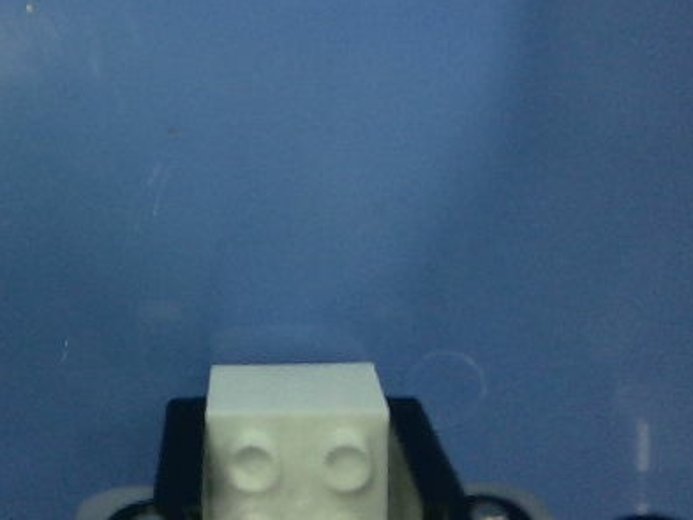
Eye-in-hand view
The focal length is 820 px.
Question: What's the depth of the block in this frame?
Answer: 5.5in

